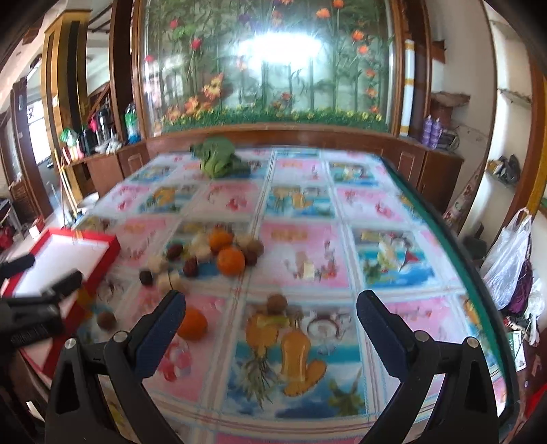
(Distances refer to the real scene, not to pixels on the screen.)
The estimated distance from the spot at pixel (228, 389) to the spot at pixel (133, 106) is 172.3 centimeters.
The estimated distance from the spot at pixel (220, 118) to the spot at pixel (241, 409) is 147.4 centimeters.
The estimated distance from the spot at pixel (370, 370) to the spot at pixel (133, 159) is 173.4 centimeters.
The spot at pixel (328, 353) has a depth from the camera of 17.5 centimeters.
The camera sees the spot at pixel (220, 118) at a depth of 124.8 centimeters.
Looking at the spot at pixel (133, 106) and the spot at pixel (241, 409), the one further back is the spot at pixel (133, 106).
